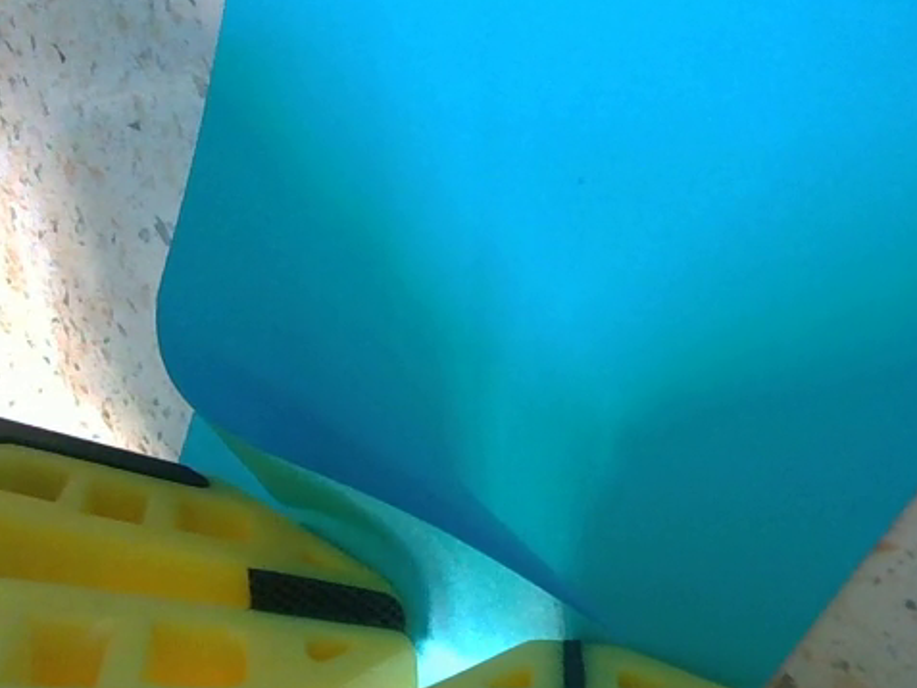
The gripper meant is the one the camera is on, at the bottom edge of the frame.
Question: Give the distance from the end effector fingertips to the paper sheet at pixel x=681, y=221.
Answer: Approx. 0.057 m

